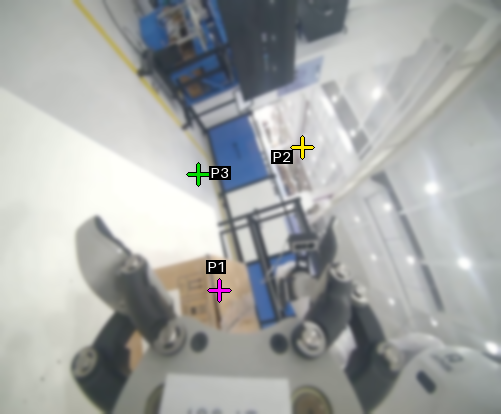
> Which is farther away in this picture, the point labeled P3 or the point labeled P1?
the point labeled P3
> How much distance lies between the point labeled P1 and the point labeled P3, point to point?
2.78 m
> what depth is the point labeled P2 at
6.01 m
